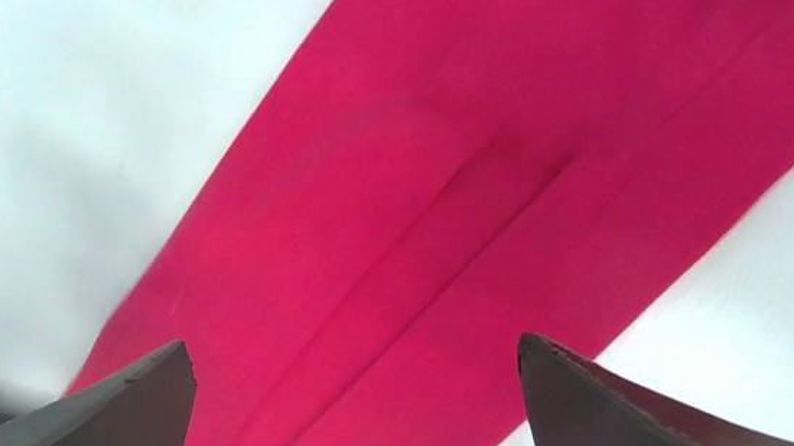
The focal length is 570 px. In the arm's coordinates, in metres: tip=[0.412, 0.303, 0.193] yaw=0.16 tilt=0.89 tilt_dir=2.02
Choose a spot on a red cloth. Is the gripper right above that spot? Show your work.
Red cloth: pixel (524, 119)
Going straight down, the gripper lands at: (465, 299)
Offset right in the image ≈ 0.032 m
Offset up in the image ≈ 0.095 m
Image right, in the arm's axes = (cos(yaw), sin(yaw)) = (cos(0.16), sin(0.16)) = (0.987, 0.159)
Image up, in the arm's axes = (-sin(yaw), cos(yaw)) = (-0.159, 0.987)
Move = offset right × image right + offset up × image up = 0.032 × (0.987, 0.159) + 0.095 × (-0.159, 0.987) = (0.016, 0.099) m
Goal = tip + move = (0.412, 0.303) + (0.016, 0.099) = (0.428, 0.402) m
Distance to move = √(0.016² + 0.099²) = 0.100 m
Lined up (within 0.02 m)? 0.100 ≥ 0.02, so no
